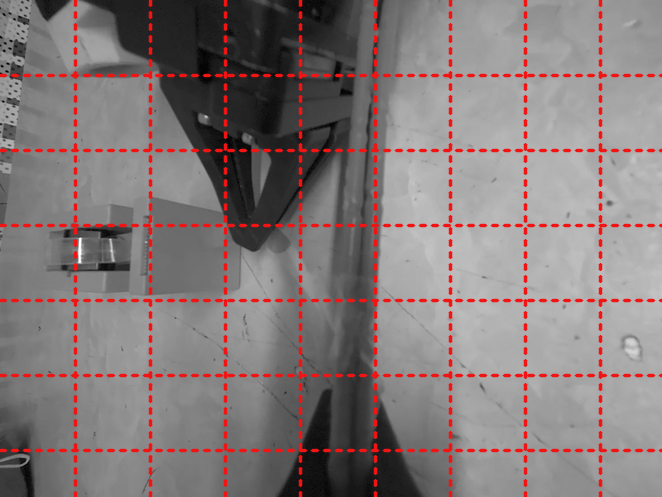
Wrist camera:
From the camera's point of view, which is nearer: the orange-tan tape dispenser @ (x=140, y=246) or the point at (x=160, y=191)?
The orange-tan tape dispenser @ (x=140, y=246).
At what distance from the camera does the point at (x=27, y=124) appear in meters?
0.364 m.
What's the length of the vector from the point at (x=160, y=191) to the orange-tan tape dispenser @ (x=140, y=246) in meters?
0.111 m.
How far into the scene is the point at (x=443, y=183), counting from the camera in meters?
0.125 m.
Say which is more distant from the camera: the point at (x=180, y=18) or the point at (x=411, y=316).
The point at (x=411, y=316).
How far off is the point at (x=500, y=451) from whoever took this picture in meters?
0.109 m.
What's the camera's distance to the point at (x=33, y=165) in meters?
0.347 m.
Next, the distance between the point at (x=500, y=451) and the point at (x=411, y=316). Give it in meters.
0.059 m.
